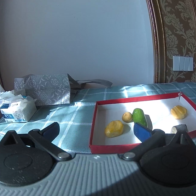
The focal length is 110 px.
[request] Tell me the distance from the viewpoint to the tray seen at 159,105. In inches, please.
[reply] 13.0 inches or so.
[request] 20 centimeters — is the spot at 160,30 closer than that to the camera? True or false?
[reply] false
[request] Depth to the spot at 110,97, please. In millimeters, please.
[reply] 448 millimeters from the camera.
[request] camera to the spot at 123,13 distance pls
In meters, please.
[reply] The camera is 0.511 meters from the spot at 123,13.
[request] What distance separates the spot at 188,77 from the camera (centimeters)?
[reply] Somewhere near 54.5 centimeters.
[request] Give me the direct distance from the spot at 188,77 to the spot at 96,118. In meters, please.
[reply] ~0.668 meters
